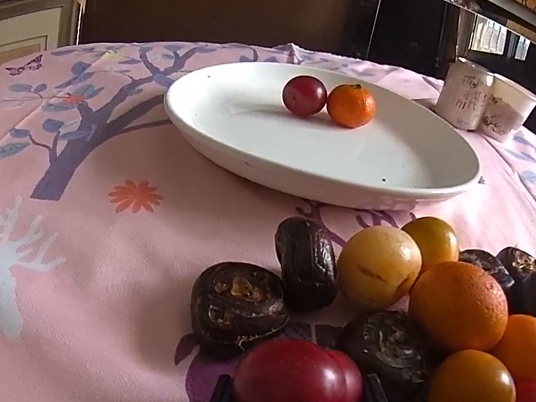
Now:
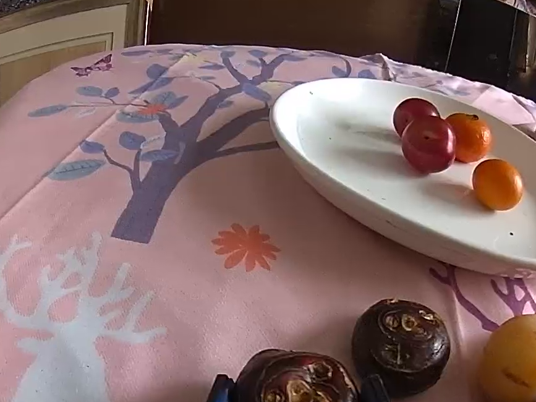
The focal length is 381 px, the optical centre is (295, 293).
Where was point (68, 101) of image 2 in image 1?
[1, 97]
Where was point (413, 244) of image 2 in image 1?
[273, 182]
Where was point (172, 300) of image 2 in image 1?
[72, 238]
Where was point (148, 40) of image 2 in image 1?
[79, 40]
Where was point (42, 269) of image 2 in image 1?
out of view
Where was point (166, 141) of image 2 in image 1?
[81, 124]
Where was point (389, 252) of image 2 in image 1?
[259, 196]
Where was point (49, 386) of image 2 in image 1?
out of view
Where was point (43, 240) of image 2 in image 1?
out of view
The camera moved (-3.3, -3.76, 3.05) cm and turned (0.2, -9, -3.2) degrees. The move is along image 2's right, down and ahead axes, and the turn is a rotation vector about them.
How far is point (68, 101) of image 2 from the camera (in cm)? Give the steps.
Match in image 1: (1, 97)
Lens distortion: too large to triangulate
Estimated depth ≈ 29.8 cm
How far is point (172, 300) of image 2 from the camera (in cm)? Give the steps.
Match in image 1: (72, 238)
Lens distortion: too large to triangulate
Estimated depth ≈ 16.1 cm
